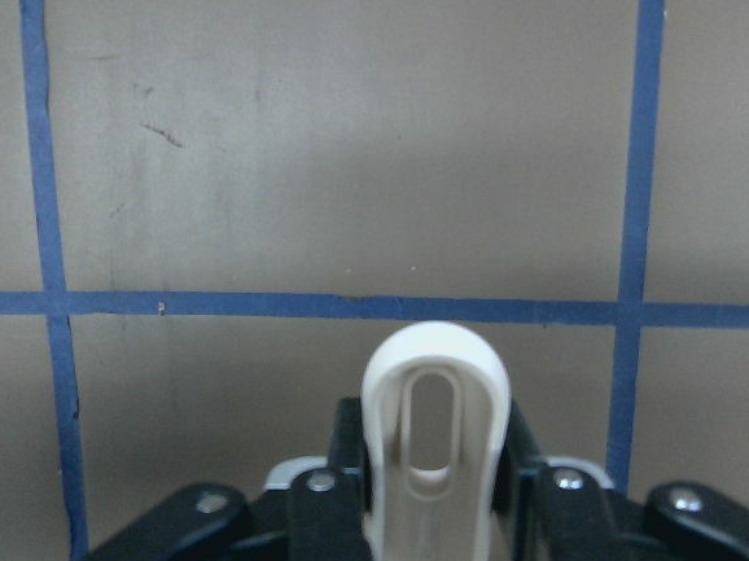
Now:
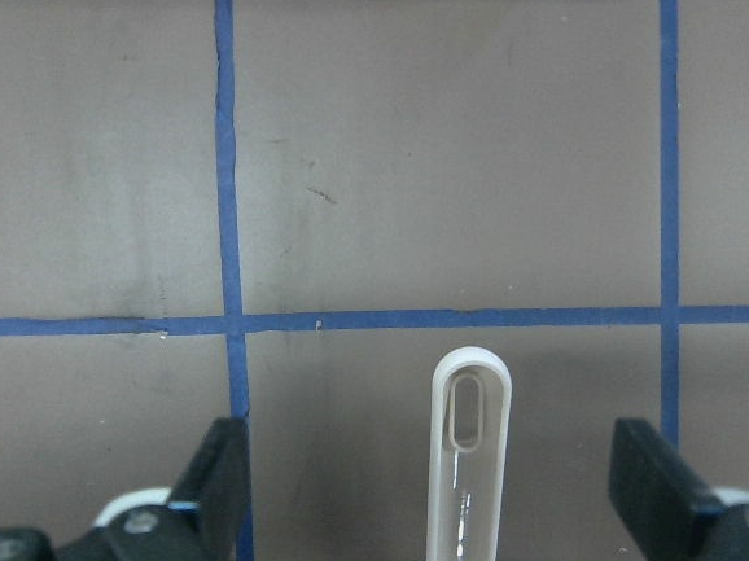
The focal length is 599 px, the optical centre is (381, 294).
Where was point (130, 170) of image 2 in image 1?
out of view
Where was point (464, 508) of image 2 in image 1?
hidden
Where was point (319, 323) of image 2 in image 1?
[162, 306]
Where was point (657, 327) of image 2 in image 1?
[611, 328]
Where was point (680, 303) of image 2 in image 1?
[645, 299]
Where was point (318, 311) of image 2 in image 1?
[160, 290]
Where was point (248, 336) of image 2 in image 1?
[73, 318]
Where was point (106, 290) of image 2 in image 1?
out of view
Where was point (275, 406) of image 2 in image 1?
[110, 407]
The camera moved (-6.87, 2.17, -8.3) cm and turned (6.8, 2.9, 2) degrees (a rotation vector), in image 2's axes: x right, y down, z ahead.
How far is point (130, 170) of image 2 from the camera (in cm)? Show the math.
In image 1: out of view, so can't triangulate
Estimated depth ≈ 32.2 cm
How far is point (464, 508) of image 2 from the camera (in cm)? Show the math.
In image 1: hidden, so can't triangulate
Estimated depth ≈ 32.7 cm
